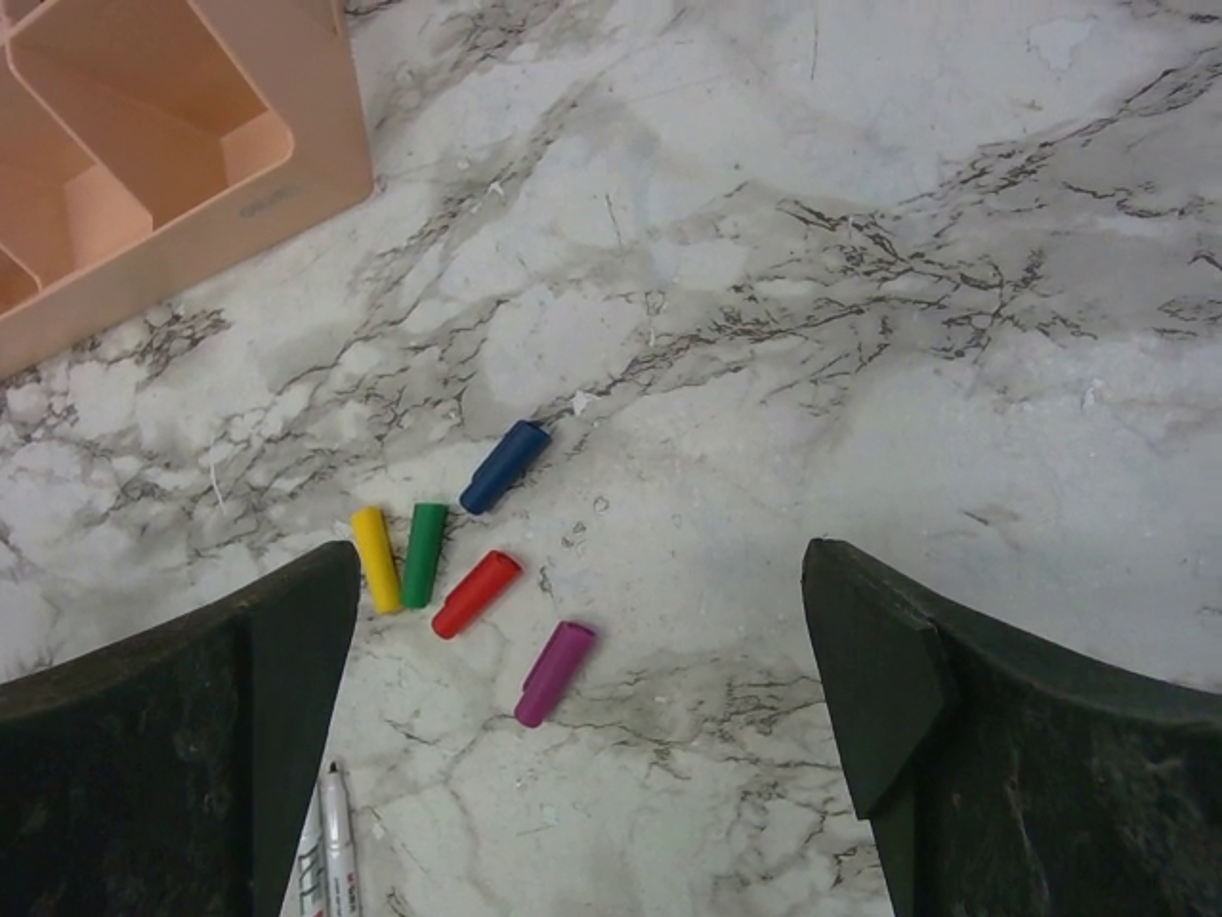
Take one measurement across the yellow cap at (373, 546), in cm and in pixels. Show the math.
Actual size ≈ 4.1 cm
Endpoints: (364, 509), (390, 611)
Size in pixels = √((390 - 364)² + (611 - 509)²) = 105 px
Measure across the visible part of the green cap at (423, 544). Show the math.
Actual size ≈ 4.2 cm
Endpoints: (413, 609), (431, 503)
Size in pixels = √((431 - 413)² + (609 - 503)²) = 108 px
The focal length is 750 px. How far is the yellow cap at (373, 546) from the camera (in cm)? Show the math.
Distance = focal length × actual size / size in pixels = 750 × 4.1 / 105 = 29.3 cm
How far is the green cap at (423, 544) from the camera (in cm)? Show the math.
Distance = focal length × actual size / size in pixels = 750 × 4.2 / 108 = 29.2 cm
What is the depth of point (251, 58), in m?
0.261
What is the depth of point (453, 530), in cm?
29.0
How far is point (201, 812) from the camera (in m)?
0.090
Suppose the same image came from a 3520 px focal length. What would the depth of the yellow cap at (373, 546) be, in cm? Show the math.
Distance = focal length × actual size / size in pixels = 3520 × 4.1 / 105 = 137.4 cm
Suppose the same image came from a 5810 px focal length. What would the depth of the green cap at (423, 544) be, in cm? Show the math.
Distance = focal length × actual size / size in pixels = 5810 × 4.2 / 108 = 225.9 cm
